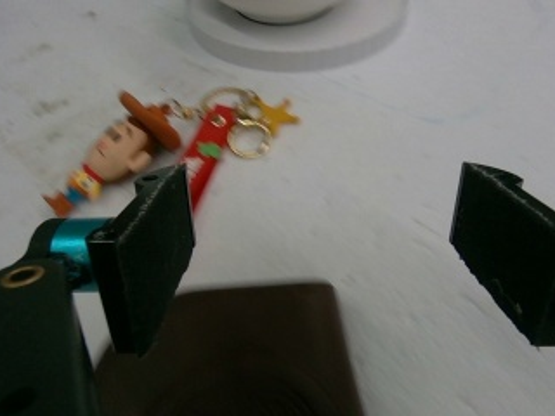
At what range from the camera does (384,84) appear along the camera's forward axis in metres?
0.231

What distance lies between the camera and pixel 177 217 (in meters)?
0.099

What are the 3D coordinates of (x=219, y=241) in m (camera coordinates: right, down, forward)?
(-0.026, 0.015, 0.174)

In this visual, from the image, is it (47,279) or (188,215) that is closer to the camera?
(47,279)

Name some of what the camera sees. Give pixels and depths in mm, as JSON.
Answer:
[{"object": "pouch", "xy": [229, 356], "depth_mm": 139}]

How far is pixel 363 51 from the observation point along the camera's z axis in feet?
0.803

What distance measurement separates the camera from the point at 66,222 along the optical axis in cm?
8.6

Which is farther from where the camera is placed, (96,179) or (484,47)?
(484,47)

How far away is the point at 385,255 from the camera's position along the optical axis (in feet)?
0.533

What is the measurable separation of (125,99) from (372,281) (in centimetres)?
14.6

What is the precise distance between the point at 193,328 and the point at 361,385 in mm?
66

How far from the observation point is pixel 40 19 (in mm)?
310

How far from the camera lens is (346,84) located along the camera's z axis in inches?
9.20

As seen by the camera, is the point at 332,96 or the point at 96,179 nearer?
the point at 96,179

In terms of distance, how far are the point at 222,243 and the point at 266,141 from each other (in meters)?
0.067

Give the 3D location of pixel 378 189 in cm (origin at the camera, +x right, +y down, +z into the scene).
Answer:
(5.0, -0.9, 18.4)

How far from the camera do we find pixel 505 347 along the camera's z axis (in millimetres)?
136
